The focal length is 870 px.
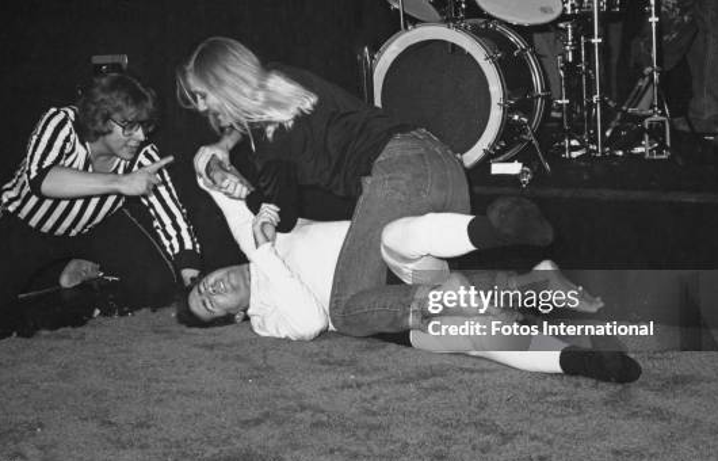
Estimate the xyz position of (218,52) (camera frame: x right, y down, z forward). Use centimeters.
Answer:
(-53, -67, 323)

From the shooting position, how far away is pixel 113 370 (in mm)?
2862

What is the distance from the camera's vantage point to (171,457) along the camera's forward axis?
2.13m

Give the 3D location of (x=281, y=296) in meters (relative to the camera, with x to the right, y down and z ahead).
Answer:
(-0.27, 0.23, 2.97)

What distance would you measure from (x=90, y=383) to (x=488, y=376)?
4.11 ft

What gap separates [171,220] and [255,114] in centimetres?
80

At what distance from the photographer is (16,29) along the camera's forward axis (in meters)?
3.20

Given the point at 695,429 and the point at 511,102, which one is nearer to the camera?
the point at 695,429

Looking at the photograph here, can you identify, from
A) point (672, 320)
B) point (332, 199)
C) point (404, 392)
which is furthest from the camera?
point (332, 199)

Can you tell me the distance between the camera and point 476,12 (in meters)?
4.73

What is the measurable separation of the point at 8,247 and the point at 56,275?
29cm

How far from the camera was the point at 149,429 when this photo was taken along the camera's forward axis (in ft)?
7.62

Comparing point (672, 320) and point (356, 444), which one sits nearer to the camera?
point (356, 444)

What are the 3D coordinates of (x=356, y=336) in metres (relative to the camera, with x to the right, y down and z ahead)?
(-0.01, 0.38, 3.07)

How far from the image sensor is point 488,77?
12.7ft

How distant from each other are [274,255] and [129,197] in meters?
0.94

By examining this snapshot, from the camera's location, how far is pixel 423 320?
2645mm

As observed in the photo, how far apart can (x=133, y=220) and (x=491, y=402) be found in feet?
6.21

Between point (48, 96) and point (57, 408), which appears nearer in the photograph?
point (57, 408)

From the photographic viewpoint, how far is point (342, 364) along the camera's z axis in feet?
9.27

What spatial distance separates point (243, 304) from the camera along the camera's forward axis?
126 inches

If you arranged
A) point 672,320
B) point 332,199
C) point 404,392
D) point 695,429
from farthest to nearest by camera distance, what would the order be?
point 332,199
point 672,320
point 404,392
point 695,429

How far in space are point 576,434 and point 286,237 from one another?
148 centimetres
